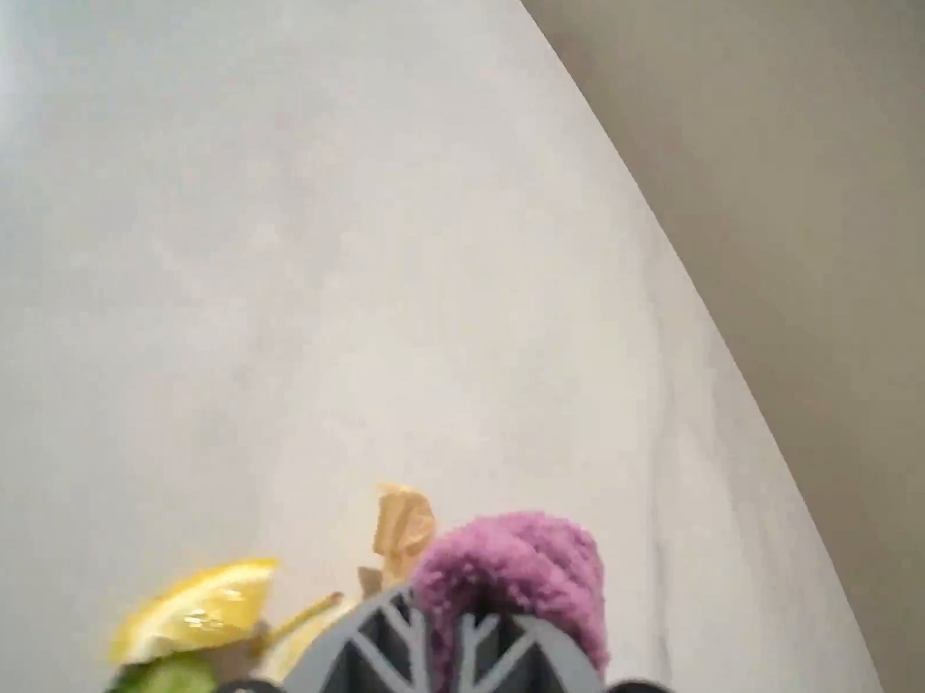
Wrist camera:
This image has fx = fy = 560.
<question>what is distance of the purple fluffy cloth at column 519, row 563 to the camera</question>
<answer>9.6 centimeters, roughly.</answer>
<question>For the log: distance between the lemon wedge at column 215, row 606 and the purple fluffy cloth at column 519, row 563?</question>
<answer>Approximately 6.4 centimeters.</answer>
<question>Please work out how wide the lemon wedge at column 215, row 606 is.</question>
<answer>About 1.5 centimeters across.</answer>
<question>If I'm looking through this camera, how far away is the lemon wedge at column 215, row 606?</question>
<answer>Looks like 11.3 centimeters.</answer>
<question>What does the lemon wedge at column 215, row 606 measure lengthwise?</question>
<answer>Somewhere around 3.1 centimeters.</answer>
